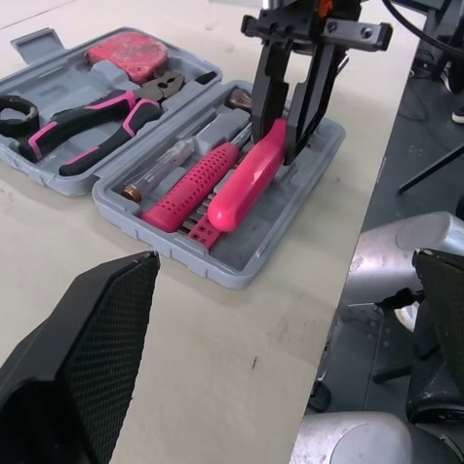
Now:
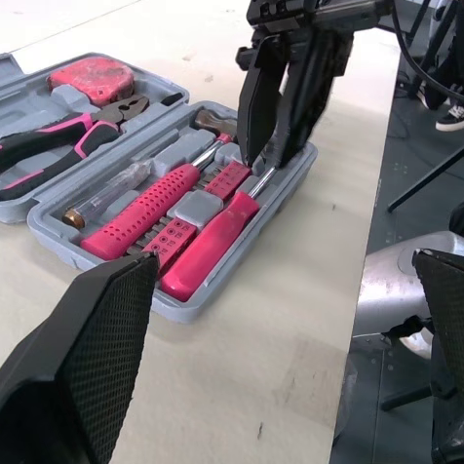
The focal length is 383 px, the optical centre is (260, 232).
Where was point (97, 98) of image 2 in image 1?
[136, 75]
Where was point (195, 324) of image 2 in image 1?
[246, 289]
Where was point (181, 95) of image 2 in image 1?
[215, 73]
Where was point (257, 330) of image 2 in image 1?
[301, 298]
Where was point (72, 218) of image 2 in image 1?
[131, 193]
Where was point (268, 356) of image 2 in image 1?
[311, 320]
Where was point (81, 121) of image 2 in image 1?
[125, 98]
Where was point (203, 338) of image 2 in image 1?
[254, 303]
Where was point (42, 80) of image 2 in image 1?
[81, 55]
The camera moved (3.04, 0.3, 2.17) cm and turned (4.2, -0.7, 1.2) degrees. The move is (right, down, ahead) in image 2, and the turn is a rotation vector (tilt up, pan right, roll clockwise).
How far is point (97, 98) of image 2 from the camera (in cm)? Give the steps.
In image 1: (136, 75)
Lens distortion: small
With the camera's turn undone = (136, 75) rotated by (-4.2, 0.7, -1.2) degrees = (141, 110)
Disparity in x = 141 - 97 = 44 px
Pixels from centre = 141 - 260 = -119 px
Depth = (focal length * move right - pixels from centre * move ahead) / disparity = (383 * 3.04 - (-119) * 2.17) / 44 = (1164.32 - (-258.23)) / 44 = 1422.55 / 44 = 32.3 cm
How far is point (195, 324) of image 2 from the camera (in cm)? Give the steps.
In image 1: (246, 289)
Lens distortion: small
With the camera's turn undone = (246, 289) rotated by (-4.2, 0.7, -1.2) degrees = (252, 318)
Disparity in x = 252 - 195 = 57 px
Pixels from centre = 252 - 260 = -8 px
Depth = (focal length * move right - pixels from centre * move ahead) / disparity = (383 * 3.04 - (-8) * 2.17) / 57 = (1164.32 - (-17.36)) / 57 = 1181.68 / 57 = 20.7 cm
